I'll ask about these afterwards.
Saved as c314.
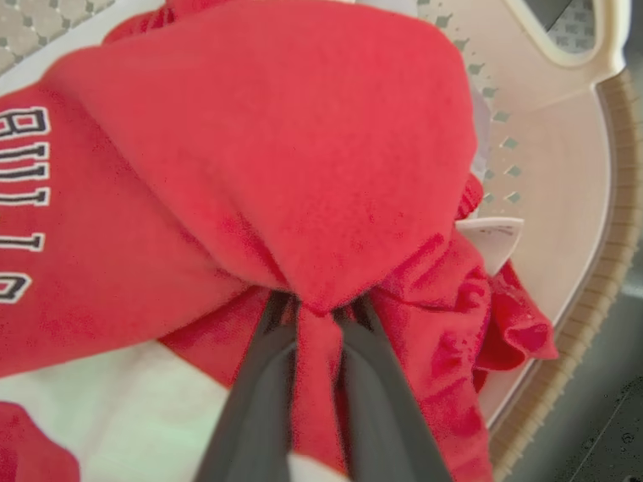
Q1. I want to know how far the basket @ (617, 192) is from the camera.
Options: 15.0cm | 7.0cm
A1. 15.0cm

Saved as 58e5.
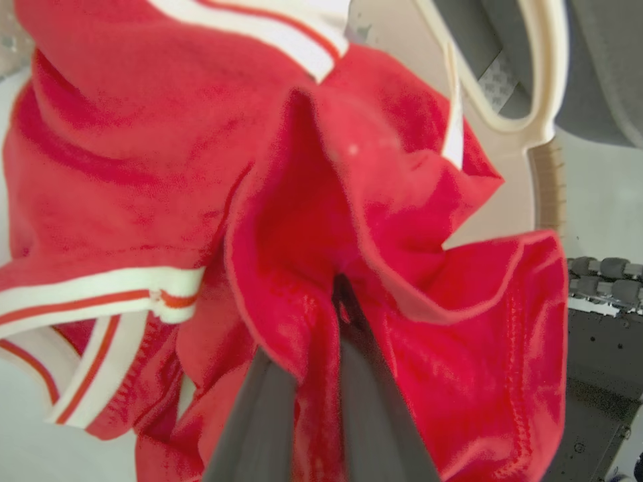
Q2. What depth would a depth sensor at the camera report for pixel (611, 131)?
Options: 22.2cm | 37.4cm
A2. 37.4cm

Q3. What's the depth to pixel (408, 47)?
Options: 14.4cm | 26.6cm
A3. 14.4cm

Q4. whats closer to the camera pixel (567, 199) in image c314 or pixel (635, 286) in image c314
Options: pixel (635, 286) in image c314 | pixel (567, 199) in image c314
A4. pixel (567, 199) in image c314

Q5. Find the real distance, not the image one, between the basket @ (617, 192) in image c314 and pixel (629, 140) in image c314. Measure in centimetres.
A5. 1.9cm

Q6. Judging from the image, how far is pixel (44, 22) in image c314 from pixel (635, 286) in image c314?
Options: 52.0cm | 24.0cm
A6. 52.0cm

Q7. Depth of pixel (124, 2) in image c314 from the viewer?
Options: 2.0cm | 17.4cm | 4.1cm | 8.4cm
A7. 17.4cm

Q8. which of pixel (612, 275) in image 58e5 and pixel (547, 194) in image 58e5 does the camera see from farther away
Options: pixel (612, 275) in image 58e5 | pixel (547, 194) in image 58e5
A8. pixel (612, 275) in image 58e5

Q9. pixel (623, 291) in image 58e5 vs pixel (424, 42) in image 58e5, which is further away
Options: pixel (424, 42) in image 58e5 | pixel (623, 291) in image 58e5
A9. pixel (623, 291) in image 58e5

